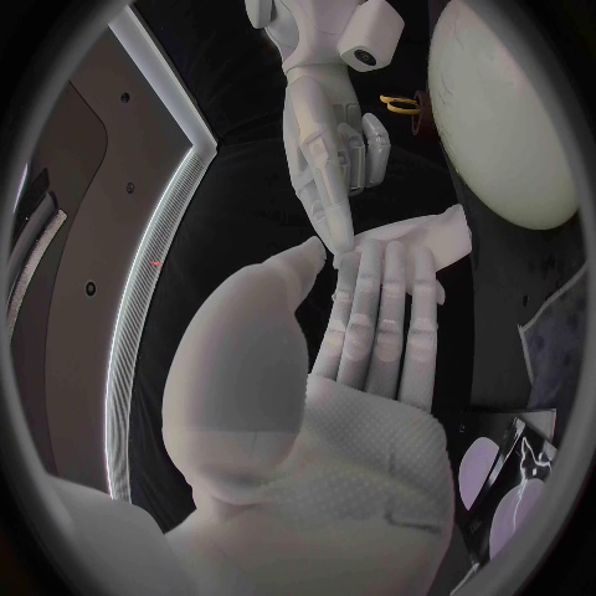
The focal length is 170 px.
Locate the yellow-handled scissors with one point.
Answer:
(397, 102)

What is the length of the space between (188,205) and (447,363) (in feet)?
5.760

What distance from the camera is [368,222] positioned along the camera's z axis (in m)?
0.640

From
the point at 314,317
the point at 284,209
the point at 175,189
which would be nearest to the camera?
the point at 314,317

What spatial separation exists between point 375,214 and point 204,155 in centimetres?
145.1

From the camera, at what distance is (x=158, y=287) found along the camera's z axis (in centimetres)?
96.2

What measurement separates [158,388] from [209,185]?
1197 mm

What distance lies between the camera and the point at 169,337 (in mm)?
813

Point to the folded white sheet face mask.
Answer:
[421,237]

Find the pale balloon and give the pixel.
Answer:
(502,112)

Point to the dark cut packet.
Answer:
(517, 477)

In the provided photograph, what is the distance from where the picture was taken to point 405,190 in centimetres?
62.7

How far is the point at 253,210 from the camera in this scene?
84.8 centimetres

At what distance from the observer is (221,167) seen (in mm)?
1113

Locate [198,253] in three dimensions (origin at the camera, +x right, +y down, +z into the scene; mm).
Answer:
(-621, -218, 904)

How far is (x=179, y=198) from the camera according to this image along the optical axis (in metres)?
1.044

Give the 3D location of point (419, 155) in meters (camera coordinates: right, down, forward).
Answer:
(0.638, -0.616, 0.651)

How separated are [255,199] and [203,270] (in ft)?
1.419

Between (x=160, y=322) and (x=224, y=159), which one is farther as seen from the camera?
(x=224, y=159)

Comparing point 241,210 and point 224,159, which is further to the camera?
point 224,159

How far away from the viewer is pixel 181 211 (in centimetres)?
108.1
